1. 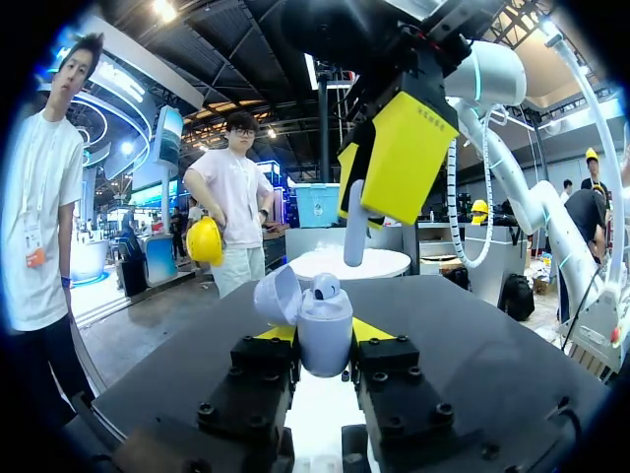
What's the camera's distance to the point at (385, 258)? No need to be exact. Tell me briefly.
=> Depth: 3 ft.
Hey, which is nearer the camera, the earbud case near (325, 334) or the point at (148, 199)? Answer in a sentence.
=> That's the earbud case near (325, 334).
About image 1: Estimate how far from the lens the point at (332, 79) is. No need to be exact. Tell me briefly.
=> 8 ft.
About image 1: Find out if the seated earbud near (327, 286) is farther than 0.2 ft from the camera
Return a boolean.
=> true
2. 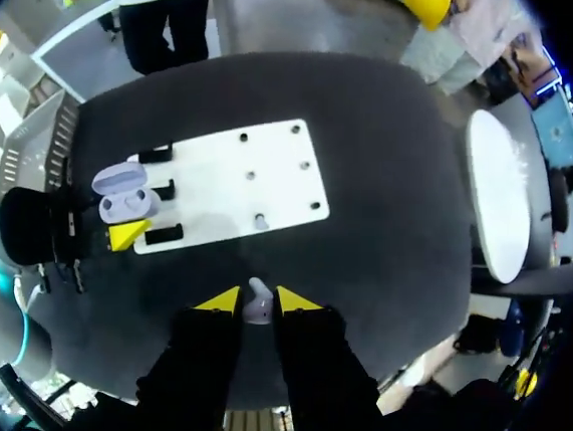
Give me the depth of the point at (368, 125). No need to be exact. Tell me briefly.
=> Somewhere near 1 ft.
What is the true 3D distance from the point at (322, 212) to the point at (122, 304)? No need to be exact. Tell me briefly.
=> Somewhere around 1 ft.
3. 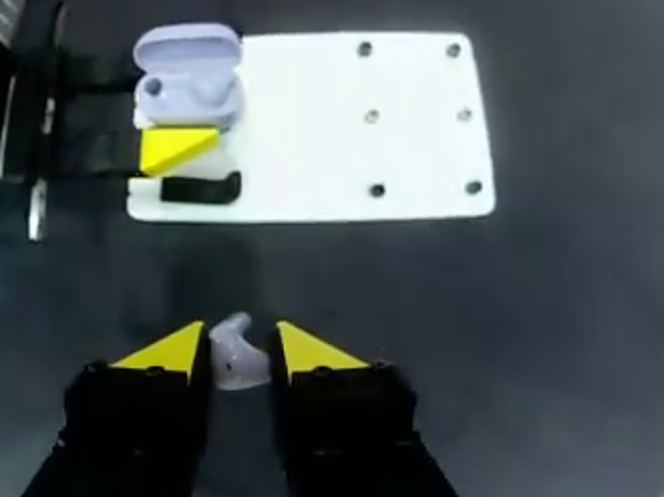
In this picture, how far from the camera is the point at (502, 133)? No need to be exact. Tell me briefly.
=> Depth: 1 ft.
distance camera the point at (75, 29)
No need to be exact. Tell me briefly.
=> Maybe 1 ft.
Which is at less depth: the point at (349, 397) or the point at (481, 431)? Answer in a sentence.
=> The nearer one is the point at (349, 397).
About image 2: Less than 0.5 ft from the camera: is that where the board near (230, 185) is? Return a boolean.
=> false
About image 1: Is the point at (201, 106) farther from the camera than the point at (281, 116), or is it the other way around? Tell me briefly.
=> The point at (281, 116), by depth.
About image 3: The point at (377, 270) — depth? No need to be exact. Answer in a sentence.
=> I'd say 1 ft.
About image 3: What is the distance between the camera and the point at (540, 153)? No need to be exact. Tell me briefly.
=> Roughly 1 ft.
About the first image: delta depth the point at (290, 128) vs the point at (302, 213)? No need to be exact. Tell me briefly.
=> Around 12 ft deeper.
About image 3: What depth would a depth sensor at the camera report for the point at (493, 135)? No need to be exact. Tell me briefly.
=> Approximately 1 ft.
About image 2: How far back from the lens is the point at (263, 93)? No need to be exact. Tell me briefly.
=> Close to 1 ft.
